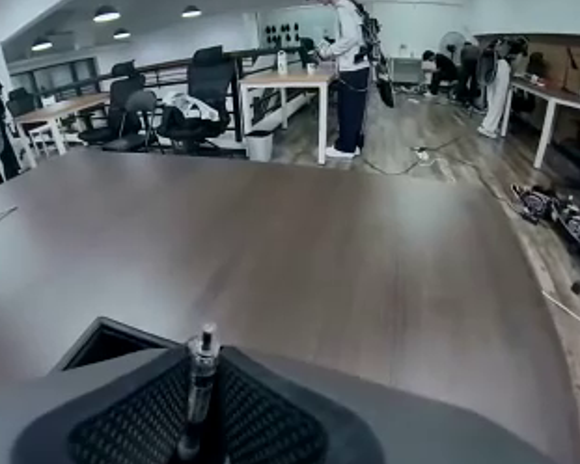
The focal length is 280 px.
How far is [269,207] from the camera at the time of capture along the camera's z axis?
0.471 m

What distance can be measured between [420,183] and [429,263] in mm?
231

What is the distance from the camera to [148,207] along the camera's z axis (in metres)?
0.459

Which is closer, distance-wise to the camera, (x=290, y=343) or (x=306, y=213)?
(x=290, y=343)

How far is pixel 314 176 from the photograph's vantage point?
1.865ft

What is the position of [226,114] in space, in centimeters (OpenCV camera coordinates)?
(-50.8, -101.3, 226.9)

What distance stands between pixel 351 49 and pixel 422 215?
2280 millimetres

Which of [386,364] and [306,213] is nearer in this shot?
[386,364]

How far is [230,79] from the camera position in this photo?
7.403ft

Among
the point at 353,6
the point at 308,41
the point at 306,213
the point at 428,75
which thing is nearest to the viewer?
the point at 306,213

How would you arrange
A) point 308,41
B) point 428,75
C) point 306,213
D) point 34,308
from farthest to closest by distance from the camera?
point 428,75, point 308,41, point 306,213, point 34,308

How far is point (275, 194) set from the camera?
1.664 ft

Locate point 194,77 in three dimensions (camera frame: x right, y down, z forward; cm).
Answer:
(-82.2, -145.6, 230.9)

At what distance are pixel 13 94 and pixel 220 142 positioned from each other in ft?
12.647

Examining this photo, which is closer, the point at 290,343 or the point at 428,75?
the point at 290,343

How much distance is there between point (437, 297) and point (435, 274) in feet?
0.128

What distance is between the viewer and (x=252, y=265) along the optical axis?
13.96 inches

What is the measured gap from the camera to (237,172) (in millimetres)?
576

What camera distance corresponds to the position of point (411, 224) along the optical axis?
0.445 metres

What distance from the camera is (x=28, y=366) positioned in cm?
19.1

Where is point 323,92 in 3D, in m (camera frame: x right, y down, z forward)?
(0.310, -1.103, 2.178)

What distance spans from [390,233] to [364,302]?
14.3 cm

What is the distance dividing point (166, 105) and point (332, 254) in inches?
85.07
